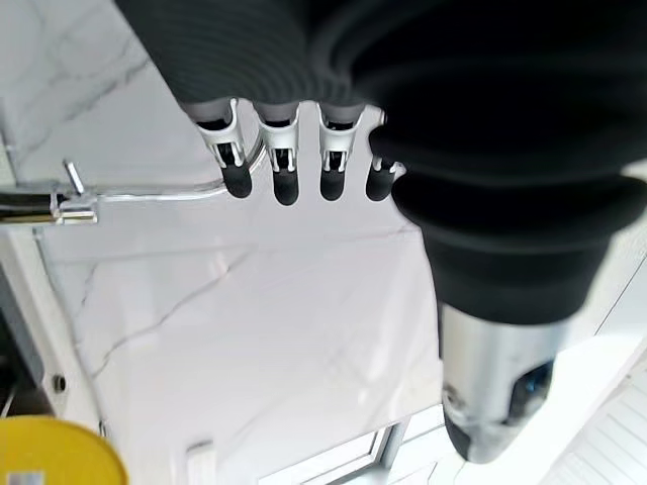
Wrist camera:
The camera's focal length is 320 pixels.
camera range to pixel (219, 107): 0.098 meters
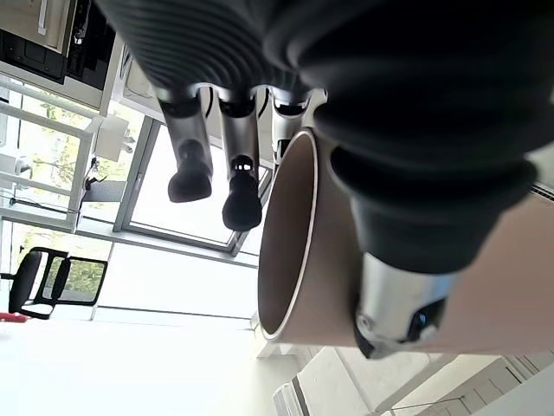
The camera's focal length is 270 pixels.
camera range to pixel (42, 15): 0.982 meters
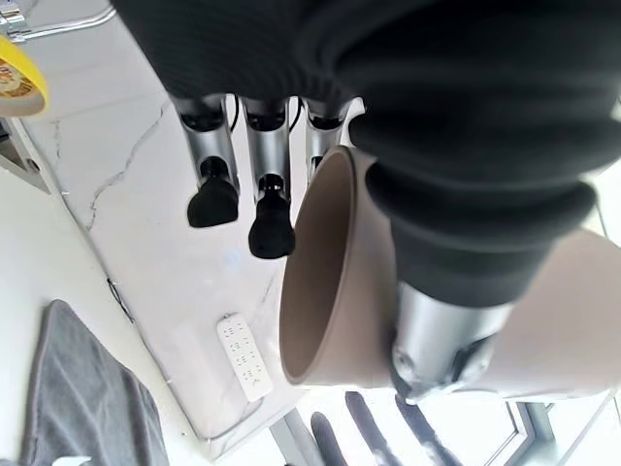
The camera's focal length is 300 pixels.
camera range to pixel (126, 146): 0.655 meters
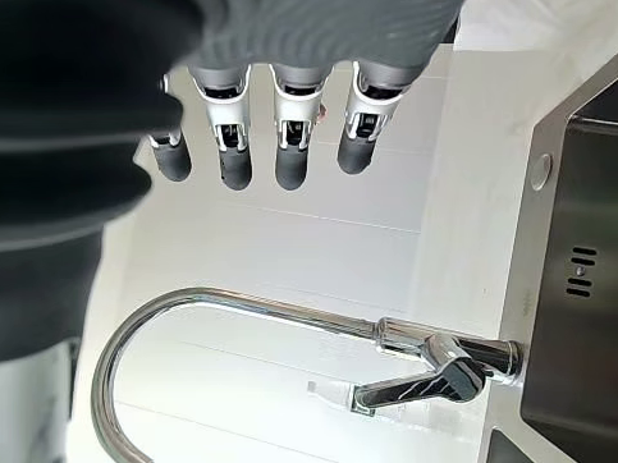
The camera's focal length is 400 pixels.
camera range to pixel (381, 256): 1.193 meters
